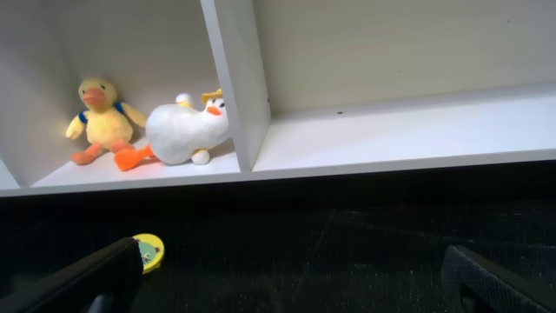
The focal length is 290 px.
Sweeping right in the camera image, does the gripper travel toward or away from the yellow duck plush seen at x=100, y=123? -> away from
On a round trip from its current spot to the white duck plush seen at x=183, y=133 and back, does the gripper's return leg head left in the camera view? -> no
If this photo were rotated a quarter turn anticlockwise, which part would the white duck plush seen at x=183, y=133 end up in, bottom or top? -> bottom
